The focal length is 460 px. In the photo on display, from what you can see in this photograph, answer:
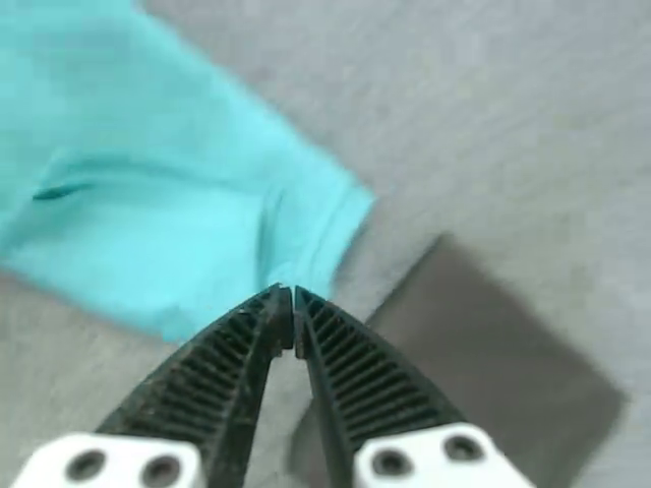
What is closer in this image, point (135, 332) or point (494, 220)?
point (135, 332)

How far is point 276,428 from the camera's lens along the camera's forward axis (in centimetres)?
26.1

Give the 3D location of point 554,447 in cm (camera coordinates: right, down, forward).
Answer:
(14.3, 12.8, 28.2)

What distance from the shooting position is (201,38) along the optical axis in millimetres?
224

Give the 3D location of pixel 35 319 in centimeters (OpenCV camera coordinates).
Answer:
(-13.9, 4.0, 22.6)

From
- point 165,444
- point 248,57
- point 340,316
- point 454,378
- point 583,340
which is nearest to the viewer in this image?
point 165,444

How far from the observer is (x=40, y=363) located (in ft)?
0.752

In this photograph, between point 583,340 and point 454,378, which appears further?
point 583,340

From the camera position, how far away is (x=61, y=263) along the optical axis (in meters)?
0.224

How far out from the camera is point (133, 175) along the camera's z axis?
22.5 cm

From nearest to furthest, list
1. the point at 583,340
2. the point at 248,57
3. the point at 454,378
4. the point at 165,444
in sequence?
the point at 165,444 → the point at 248,57 → the point at 454,378 → the point at 583,340

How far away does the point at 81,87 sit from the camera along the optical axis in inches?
8.47

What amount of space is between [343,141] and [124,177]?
11.1 centimetres

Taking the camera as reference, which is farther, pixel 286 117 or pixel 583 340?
pixel 583 340

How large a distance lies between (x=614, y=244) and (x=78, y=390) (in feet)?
1.062

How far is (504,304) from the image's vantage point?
0.264 metres

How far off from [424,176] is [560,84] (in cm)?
9.9

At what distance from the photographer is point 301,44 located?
235 millimetres

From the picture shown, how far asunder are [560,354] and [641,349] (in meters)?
0.083

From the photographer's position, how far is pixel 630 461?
32.4 centimetres

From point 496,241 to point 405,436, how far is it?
220 mm

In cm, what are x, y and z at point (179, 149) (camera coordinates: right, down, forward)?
(-6.9, -4.3, 22.8)

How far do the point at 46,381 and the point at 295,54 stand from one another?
0.206m
